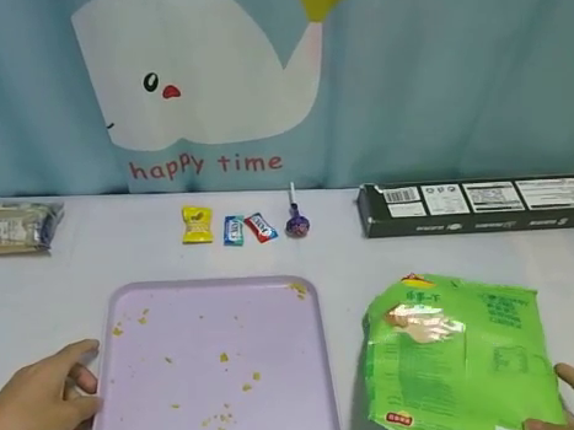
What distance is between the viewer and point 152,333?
0.567 m

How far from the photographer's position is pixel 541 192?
2.271 ft

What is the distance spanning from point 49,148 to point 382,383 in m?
0.450

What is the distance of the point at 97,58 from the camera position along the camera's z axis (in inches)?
21.35

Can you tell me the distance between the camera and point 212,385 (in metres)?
0.528

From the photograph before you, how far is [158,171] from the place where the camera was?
0.684 m

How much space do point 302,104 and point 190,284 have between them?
0.244 m

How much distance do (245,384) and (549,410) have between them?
0.261 meters

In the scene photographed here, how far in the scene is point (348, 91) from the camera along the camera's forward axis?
2.054 feet

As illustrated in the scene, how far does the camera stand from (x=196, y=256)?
64.9 cm

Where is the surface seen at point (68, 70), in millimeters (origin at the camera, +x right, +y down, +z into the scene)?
(-204, -148, 553)

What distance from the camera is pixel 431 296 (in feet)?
1.852

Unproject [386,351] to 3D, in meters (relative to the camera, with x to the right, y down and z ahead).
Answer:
(0.090, 0.138, 0.519)

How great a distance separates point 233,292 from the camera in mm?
613

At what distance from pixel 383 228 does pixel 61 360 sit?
0.372 metres

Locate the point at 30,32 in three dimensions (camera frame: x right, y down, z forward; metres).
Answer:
(-0.225, -0.176, 0.522)
